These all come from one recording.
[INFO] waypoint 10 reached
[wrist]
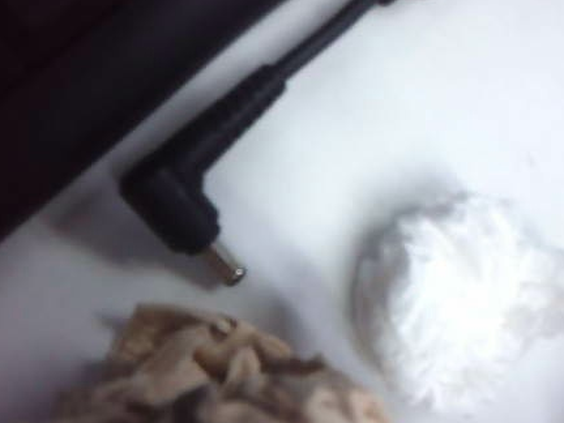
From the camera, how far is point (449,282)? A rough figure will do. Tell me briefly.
11 cm or so.
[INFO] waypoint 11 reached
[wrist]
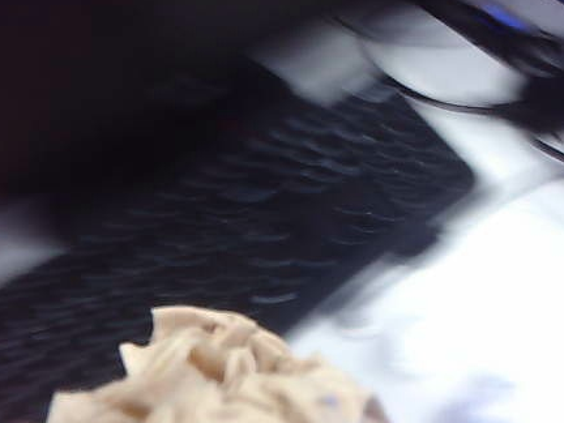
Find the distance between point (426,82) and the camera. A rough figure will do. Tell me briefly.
It's 56 cm away.
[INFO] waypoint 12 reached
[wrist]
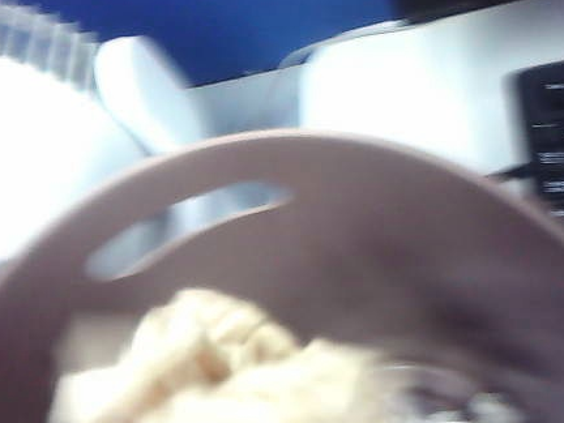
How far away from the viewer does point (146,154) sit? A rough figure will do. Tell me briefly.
It's roughly 32 cm from the lens.
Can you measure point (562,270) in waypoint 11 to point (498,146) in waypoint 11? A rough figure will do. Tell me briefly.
Roughly 13 cm in a straight line.
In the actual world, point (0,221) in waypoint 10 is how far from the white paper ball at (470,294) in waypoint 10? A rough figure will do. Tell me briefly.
Close to 8 cm.
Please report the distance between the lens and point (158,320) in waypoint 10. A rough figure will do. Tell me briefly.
The depth is 10 cm.
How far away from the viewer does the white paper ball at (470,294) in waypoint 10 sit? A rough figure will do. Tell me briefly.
The white paper ball at (470,294) in waypoint 10 sits about 11 cm away.
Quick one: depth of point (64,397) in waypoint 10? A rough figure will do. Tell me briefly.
The camera is 10 cm from point (64,397) in waypoint 10.
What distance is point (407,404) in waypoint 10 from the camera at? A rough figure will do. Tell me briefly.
It's roughly 11 cm from the lens.
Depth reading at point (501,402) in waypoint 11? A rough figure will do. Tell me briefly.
It's about 40 cm away.
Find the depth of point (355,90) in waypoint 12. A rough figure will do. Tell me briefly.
Maybe 46 cm.
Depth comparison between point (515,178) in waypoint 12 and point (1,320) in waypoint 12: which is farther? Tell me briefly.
The more distant is point (515,178) in waypoint 12.
